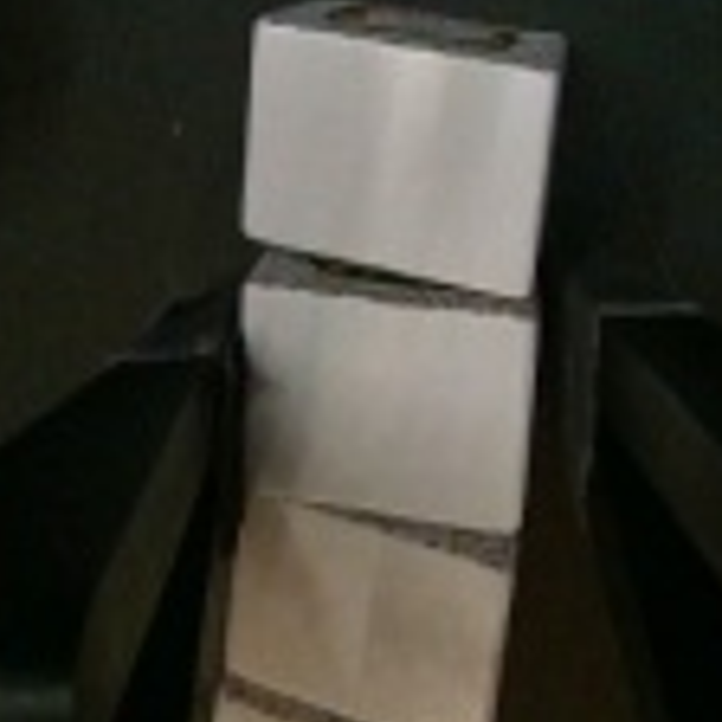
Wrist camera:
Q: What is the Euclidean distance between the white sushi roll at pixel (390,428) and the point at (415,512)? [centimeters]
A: 0.8cm
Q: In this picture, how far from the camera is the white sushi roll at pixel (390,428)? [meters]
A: 0.124m
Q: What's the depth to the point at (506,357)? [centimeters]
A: 12.0cm
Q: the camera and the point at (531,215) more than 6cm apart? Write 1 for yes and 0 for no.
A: 1
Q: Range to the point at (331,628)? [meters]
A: 0.131m
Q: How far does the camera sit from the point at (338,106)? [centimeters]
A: 11.9cm
